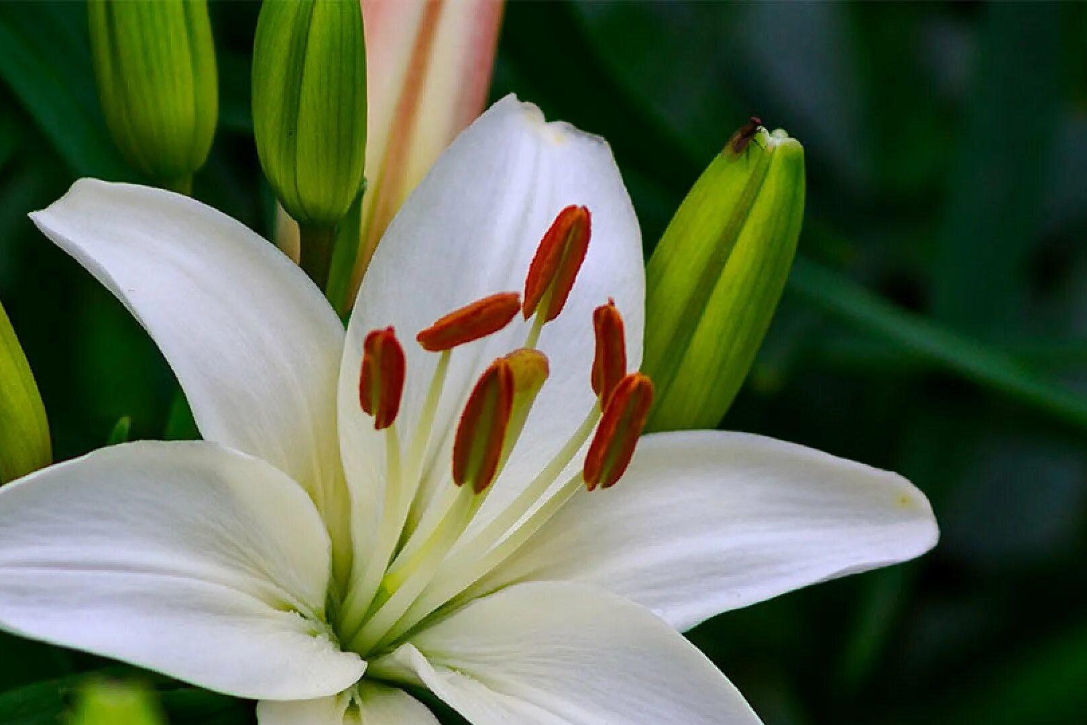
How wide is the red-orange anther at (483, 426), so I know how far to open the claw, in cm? 0.8 centimeters
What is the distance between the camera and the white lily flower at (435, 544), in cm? 45.8 centimeters
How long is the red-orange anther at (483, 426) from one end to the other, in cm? 2.2 centimeters
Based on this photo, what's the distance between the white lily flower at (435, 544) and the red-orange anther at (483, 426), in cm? 2.4 centimeters
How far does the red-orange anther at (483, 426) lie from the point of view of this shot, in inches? 17.6 inches
